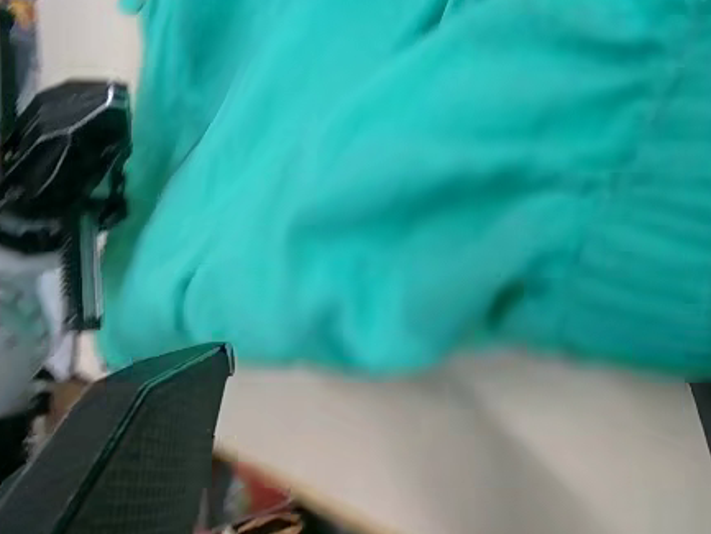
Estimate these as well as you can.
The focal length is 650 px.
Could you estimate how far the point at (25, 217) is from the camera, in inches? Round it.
Roughly 10 in from the viewpoint.
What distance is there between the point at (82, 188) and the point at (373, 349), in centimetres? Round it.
Around 17 cm.
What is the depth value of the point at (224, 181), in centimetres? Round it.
Looks like 19 cm.
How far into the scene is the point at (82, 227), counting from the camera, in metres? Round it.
Estimated at 0.26 m.
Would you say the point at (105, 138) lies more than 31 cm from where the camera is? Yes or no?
No
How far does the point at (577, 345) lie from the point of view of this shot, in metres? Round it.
Estimated at 0.08 m.
